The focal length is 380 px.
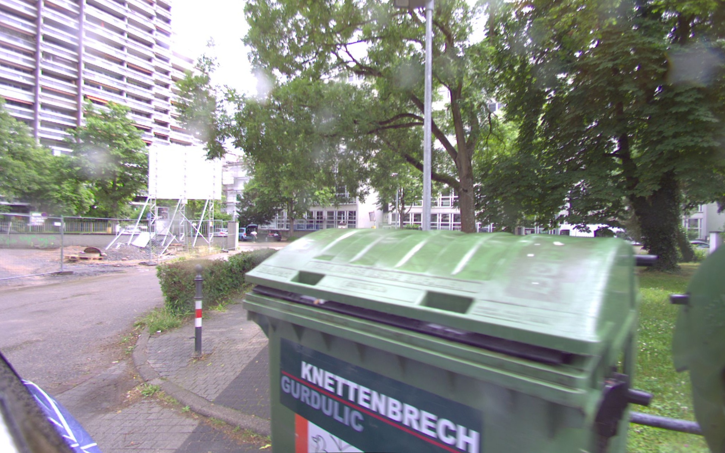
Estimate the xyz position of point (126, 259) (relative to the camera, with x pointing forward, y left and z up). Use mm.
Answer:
(18441, 11268, -1611)

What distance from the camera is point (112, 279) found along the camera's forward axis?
1289cm

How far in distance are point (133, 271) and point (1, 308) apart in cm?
814

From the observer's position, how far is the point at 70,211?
47.7 meters

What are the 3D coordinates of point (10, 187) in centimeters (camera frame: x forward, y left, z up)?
(3049, 2805, 296)

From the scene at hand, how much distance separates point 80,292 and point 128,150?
23.2 meters

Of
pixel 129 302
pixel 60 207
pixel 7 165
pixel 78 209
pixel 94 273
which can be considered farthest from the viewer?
pixel 78 209

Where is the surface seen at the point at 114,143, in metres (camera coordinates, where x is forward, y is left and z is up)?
(32.05, 20.64, 6.75)

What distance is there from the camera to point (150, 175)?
30.0 meters

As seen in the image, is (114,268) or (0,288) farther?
(114,268)

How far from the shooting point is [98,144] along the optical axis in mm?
30489

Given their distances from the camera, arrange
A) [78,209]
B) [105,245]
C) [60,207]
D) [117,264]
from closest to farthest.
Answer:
[117,264], [105,245], [60,207], [78,209]

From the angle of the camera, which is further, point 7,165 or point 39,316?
point 7,165

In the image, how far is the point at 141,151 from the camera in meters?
30.3

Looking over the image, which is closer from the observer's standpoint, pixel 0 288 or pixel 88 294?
pixel 88 294

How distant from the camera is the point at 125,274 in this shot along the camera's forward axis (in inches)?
575

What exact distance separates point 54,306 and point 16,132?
37.0 metres

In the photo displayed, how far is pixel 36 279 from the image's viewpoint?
1316 centimetres

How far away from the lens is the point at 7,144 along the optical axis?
106 feet

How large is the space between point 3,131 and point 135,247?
2098 cm

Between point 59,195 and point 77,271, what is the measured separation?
40180 millimetres

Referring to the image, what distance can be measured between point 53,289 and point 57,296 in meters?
1.83

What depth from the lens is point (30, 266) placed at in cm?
1699
